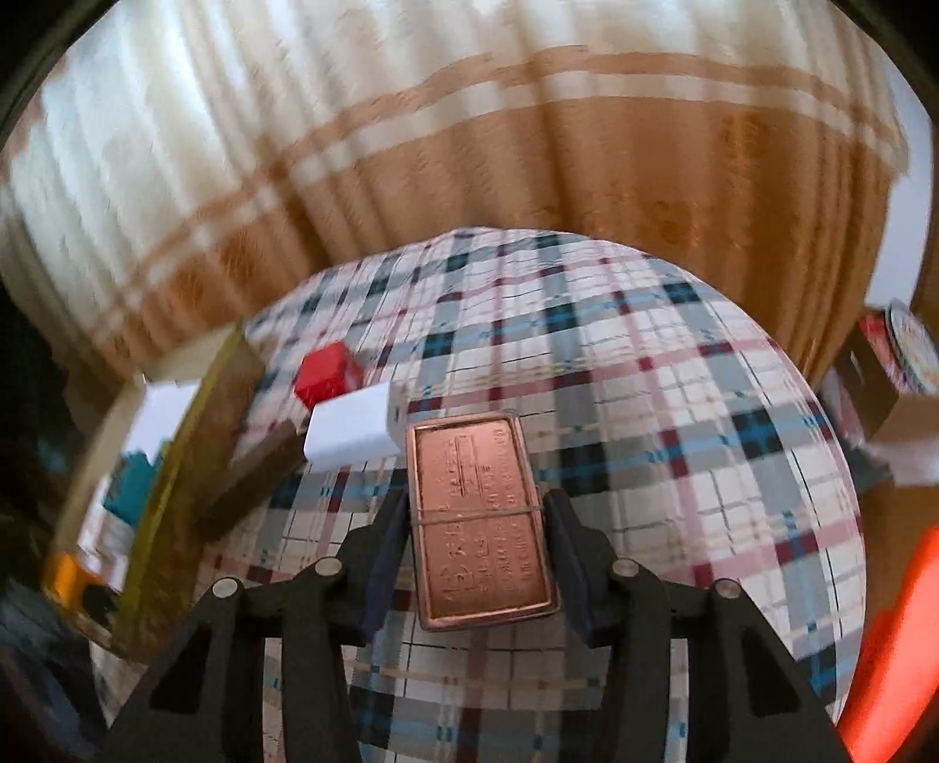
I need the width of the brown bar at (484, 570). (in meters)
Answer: 0.040 meters
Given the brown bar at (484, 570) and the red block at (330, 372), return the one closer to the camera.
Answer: The brown bar
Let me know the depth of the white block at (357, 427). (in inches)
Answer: 6.8 inches
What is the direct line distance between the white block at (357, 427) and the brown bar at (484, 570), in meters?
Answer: 0.103 meters
